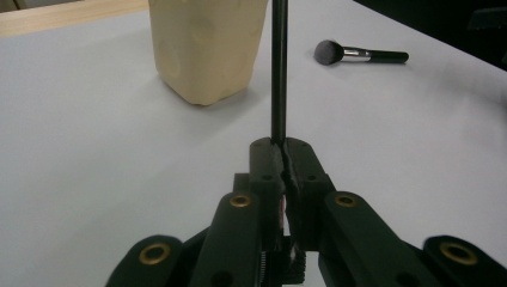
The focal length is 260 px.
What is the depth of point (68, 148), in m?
0.201
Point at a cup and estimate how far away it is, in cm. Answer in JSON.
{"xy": [206, 44], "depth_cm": 20.0}
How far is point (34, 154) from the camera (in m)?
0.192
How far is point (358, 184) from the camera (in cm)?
23.5
